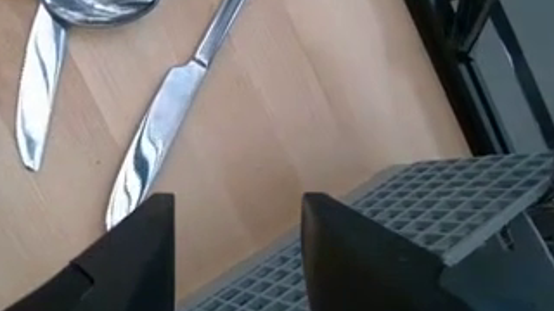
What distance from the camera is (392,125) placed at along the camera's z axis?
0.405 meters

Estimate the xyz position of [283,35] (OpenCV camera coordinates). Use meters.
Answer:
(0.003, -0.077, 0.360)

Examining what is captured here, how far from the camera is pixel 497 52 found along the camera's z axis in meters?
1.808

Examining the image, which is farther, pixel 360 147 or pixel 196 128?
pixel 360 147

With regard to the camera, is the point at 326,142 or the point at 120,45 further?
the point at 326,142

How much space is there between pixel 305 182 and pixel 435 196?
0.080m

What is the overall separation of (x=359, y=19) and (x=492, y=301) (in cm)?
34.4

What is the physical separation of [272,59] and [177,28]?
0.066 meters

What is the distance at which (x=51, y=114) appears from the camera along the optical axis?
277mm

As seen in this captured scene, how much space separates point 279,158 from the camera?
1.158 feet

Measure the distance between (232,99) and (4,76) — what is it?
13.2 cm

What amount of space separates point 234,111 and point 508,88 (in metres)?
1.655

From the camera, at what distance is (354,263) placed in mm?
85

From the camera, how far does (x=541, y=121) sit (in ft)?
6.193

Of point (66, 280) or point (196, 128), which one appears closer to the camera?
point (66, 280)

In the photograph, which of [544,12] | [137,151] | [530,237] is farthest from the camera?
[544,12]

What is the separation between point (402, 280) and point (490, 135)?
0.384m

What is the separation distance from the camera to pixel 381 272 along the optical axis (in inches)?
3.03

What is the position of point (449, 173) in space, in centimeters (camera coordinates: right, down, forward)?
(9.6, 1.0, 34.0)

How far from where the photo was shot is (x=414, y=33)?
422 mm

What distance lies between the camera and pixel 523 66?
1.865 metres

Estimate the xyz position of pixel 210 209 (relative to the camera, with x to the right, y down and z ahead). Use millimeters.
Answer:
(-39, 31, 325)

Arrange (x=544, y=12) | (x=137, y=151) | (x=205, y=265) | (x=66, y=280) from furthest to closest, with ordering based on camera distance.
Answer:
(x=544, y=12) > (x=205, y=265) > (x=137, y=151) > (x=66, y=280)
